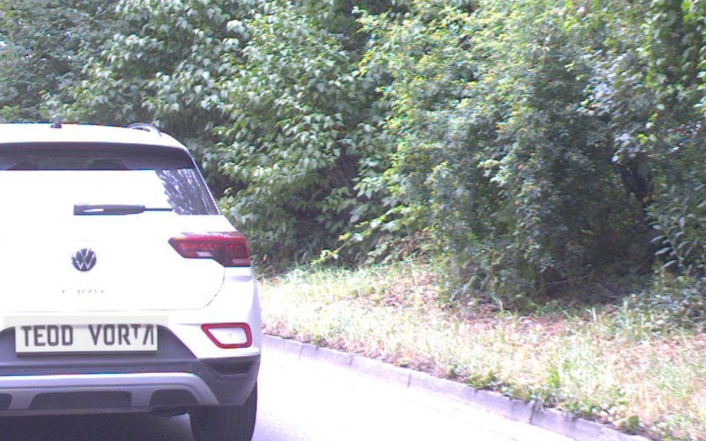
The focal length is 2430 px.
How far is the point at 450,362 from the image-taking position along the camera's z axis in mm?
14342

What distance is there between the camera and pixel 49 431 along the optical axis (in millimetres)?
10300

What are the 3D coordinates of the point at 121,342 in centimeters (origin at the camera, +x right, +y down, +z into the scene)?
(-96, 51, 1018)

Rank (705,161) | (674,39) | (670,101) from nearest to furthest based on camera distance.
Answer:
(674,39), (670,101), (705,161)

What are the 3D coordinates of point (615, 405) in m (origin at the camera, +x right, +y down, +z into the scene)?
(1.29, 0.91, 11.96)

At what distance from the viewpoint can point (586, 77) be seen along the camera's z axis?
15425 millimetres

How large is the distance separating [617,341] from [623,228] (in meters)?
3.10

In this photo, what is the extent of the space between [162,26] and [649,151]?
8563mm

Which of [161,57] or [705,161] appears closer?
[705,161]

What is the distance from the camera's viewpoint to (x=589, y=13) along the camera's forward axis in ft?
51.9

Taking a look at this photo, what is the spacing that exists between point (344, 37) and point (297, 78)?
0.53 meters

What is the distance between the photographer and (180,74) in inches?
876

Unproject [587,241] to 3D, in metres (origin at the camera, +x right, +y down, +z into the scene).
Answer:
(1.54, 0.14, 15.89)

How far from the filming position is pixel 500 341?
591 inches

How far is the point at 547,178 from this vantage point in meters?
15.6

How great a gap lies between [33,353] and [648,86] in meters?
5.62

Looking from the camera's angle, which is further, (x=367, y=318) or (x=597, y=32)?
(x=367, y=318)

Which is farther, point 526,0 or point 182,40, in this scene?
point 182,40

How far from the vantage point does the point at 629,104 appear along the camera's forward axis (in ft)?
49.8

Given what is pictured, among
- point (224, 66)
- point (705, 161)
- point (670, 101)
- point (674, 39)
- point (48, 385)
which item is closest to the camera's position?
point (48, 385)

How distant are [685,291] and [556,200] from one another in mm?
1012

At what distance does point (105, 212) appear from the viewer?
1024cm

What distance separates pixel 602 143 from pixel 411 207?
3.91 meters
